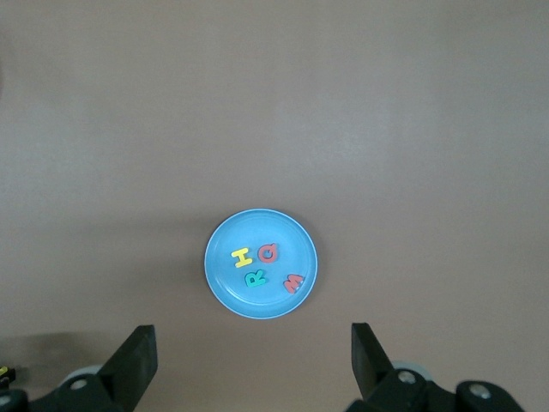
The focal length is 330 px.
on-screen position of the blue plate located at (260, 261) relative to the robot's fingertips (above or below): above
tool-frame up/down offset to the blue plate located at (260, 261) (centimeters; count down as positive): 8.7
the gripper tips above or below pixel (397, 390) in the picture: above
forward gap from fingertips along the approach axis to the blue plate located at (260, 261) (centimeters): 42.6
